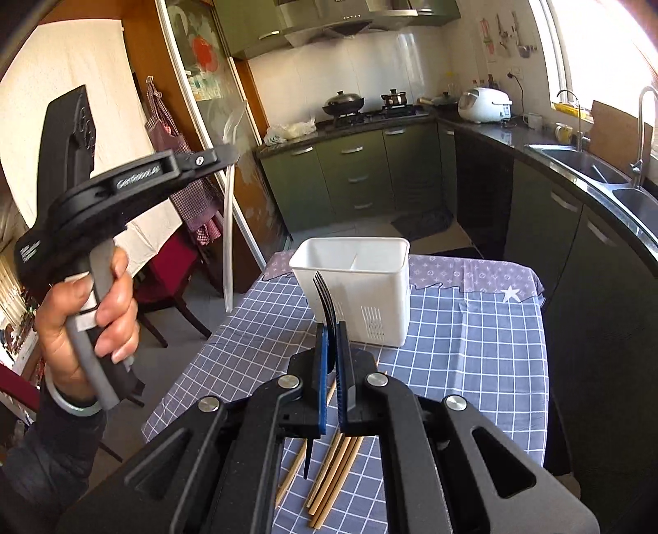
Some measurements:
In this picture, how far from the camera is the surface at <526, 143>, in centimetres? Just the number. 70.1
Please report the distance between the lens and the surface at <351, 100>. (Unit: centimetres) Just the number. 149.3
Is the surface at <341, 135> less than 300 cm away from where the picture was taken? Yep.
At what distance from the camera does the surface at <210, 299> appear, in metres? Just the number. 1.790
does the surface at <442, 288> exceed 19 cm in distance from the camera Yep.
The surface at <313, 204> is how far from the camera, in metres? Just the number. 1.878
